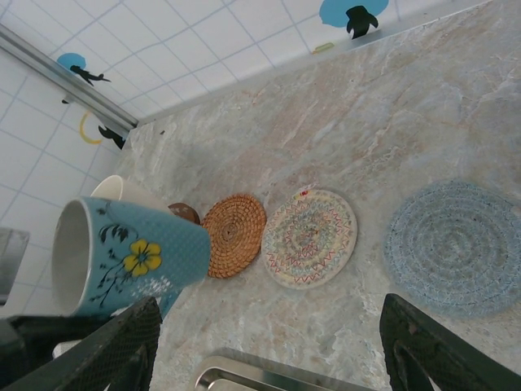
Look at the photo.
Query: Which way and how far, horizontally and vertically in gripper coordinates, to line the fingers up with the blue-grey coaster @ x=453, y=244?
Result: Right by 142mm, down by 67mm
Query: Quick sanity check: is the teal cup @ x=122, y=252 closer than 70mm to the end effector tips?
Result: No
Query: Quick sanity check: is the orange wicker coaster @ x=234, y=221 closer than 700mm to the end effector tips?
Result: Yes
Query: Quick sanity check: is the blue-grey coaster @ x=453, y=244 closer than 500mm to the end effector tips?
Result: Yes
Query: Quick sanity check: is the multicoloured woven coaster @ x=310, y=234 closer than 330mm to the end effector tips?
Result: Yes
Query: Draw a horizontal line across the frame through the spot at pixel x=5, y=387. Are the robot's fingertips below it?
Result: No
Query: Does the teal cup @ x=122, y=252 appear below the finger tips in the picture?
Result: No
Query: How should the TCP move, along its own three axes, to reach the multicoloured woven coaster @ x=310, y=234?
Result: Right by 42mm, down by 102mm, forward by 202mm
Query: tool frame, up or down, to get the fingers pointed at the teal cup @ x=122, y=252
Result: Down
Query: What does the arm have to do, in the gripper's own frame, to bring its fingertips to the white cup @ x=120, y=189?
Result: Left by 183mm, down by 92mm, forward by 284mm
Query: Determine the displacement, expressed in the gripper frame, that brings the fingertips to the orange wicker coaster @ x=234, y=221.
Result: Left by 42mm, down by 128mm, forward by 269mm
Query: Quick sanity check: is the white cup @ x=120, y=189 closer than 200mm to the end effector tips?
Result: No
